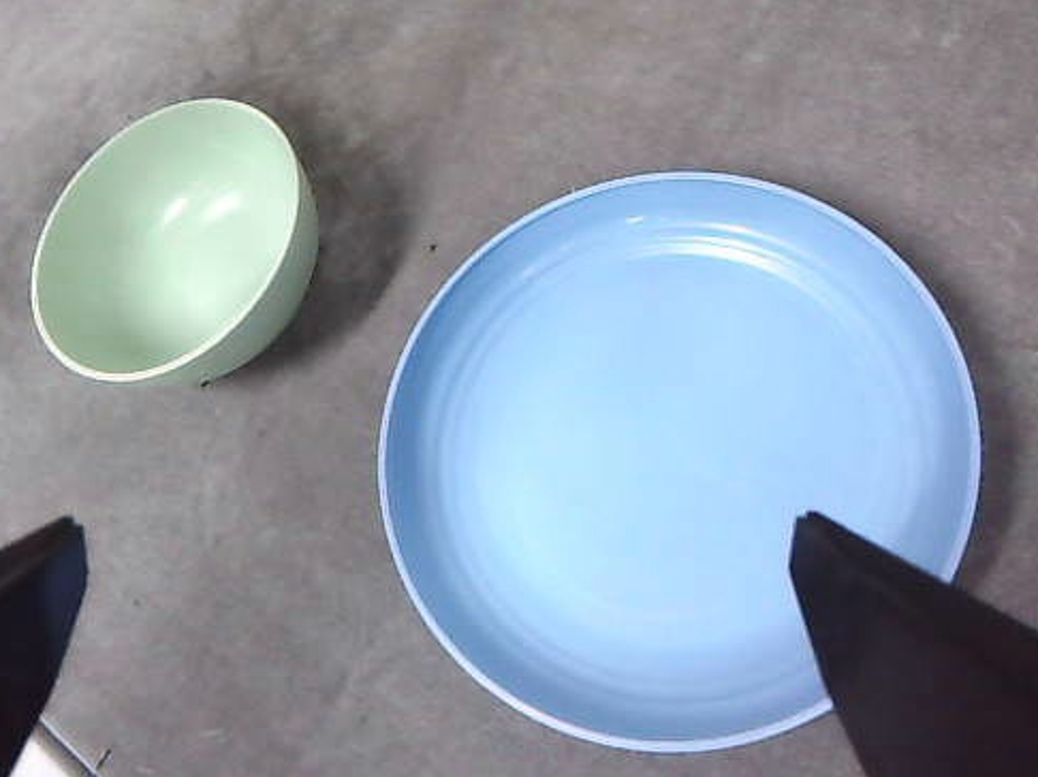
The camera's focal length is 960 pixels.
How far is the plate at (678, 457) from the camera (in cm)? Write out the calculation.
True span ≈ 19.7 cm
Opposite edges: (469, 671), (880, 239)
Span in pixels = √((880 - 469)² + (671 - 239)²) = 596 px
Distance = focal length × true span / span in pixels = 960 × 19.7 / 596 = 31.7 cm
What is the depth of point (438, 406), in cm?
37.4
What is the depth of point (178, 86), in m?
0.531
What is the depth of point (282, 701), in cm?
36.6
